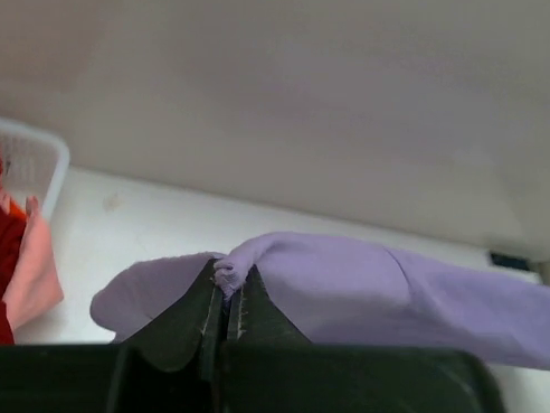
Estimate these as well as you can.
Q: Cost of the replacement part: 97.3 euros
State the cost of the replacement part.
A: The replacement part costs 97.3 euros.
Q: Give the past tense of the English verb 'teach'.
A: The past tense of 'teach' is 'taught'.
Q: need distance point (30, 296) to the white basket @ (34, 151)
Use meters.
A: around 0.208 m
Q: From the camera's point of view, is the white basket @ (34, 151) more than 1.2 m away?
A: no
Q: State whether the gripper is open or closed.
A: The gripper is closed.
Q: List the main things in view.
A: Gripper, purple cloth, white basket, red and pink fabric
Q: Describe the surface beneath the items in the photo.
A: The items are on a plain white surface.
